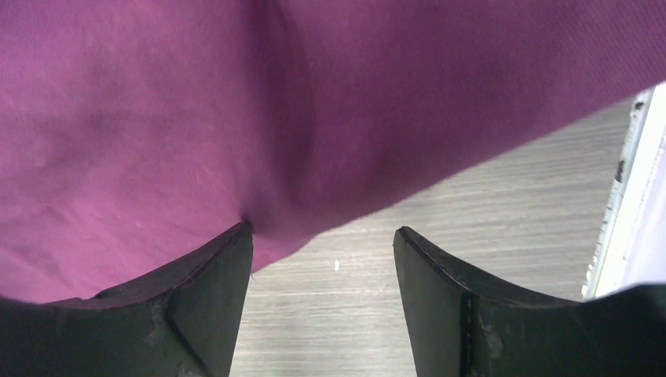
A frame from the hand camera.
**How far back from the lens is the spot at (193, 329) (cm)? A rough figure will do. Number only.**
8

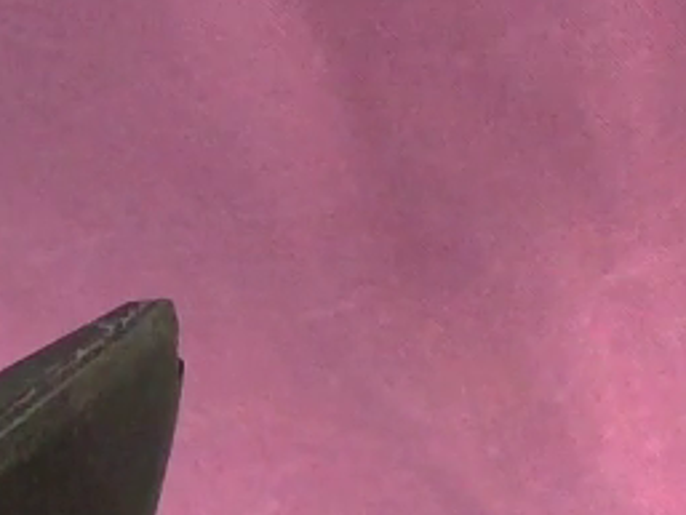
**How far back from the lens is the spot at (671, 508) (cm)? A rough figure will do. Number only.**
22

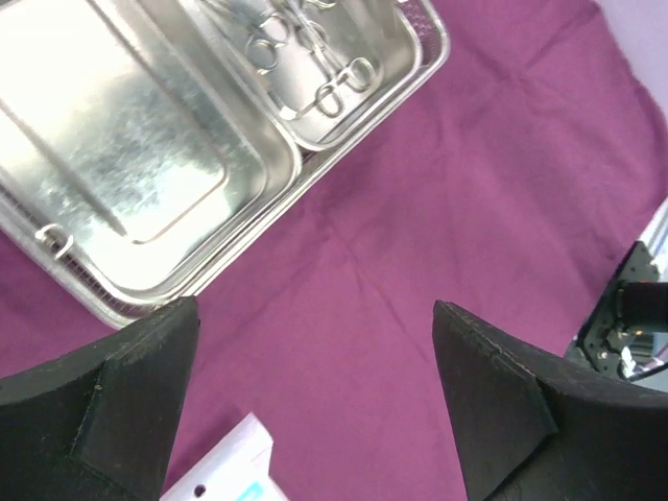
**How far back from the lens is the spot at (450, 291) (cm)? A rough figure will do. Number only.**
45

